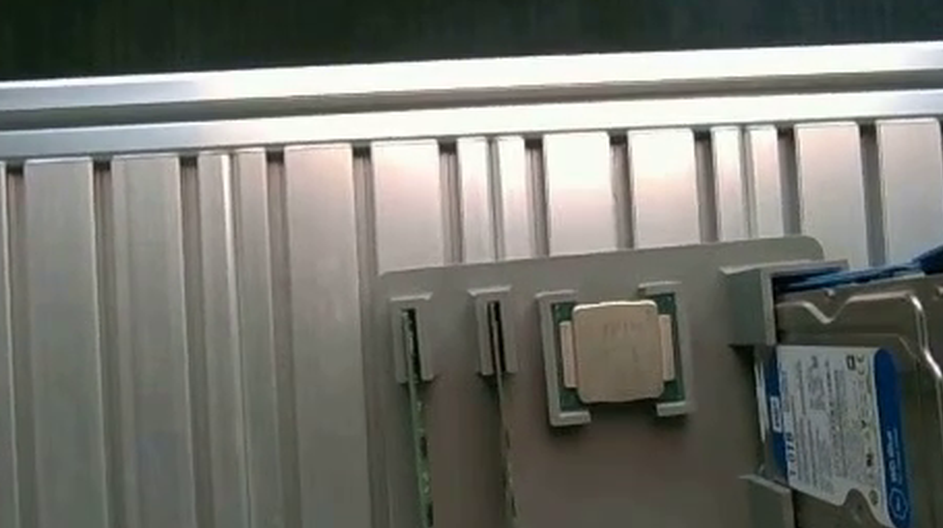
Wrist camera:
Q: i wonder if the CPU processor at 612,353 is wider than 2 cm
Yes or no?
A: yes
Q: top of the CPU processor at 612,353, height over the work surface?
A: 2.3 cm
